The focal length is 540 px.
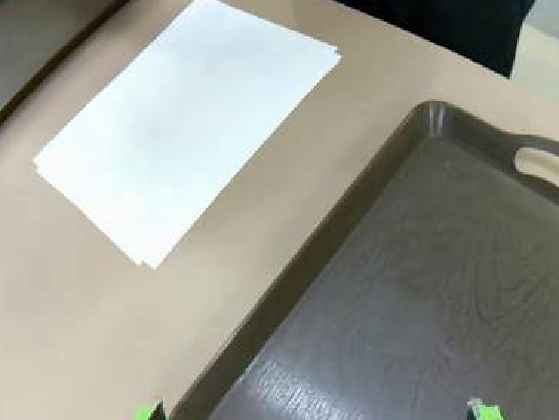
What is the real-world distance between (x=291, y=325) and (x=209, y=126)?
0.754 ft

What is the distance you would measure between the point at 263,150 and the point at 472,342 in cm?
26.5

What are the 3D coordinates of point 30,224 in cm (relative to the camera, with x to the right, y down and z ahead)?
(-27.1, 1.2, 53.8)

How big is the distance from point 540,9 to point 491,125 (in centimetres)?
163.5

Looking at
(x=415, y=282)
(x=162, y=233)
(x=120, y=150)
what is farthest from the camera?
(x=120, y=150)

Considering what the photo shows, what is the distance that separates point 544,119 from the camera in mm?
483

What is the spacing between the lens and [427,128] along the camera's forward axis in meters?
0.49

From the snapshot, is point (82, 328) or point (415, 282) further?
point (82, 328)

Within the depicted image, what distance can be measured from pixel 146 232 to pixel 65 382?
16.1 cm

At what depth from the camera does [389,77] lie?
1.761ft

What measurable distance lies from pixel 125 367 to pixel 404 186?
0.30m

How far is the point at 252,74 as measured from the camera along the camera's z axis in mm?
570

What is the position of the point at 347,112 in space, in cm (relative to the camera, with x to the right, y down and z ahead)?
(6.7, -9.8, 52.5)

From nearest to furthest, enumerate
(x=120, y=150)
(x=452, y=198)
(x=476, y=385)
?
(x=476, y=385) → (x=452, y=198) → (x=120, y=150)

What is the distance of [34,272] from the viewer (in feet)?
1.67

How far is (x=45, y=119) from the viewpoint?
1.989 feet

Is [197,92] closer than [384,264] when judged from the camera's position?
No

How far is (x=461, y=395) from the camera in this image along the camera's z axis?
0.38 m

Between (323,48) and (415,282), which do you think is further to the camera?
(323,48)

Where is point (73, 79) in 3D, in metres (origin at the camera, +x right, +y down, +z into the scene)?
(-0.259, -0.167, 0.627)

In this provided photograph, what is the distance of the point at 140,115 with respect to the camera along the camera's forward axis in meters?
0.57

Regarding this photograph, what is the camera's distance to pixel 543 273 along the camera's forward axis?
41.1 centimetres

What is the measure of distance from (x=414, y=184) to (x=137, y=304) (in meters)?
0.27
